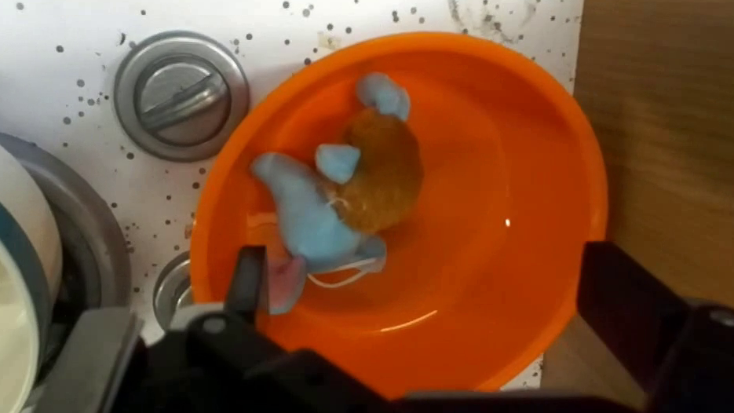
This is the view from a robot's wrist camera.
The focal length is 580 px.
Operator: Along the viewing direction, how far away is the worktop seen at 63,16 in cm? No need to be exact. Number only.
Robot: 22
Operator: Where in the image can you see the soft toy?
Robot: 350,201
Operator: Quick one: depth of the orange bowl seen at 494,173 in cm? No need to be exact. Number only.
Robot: 27
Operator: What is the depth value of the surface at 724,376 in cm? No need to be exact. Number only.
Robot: 9
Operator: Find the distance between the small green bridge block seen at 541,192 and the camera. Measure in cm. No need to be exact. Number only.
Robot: No small green bridge block visible
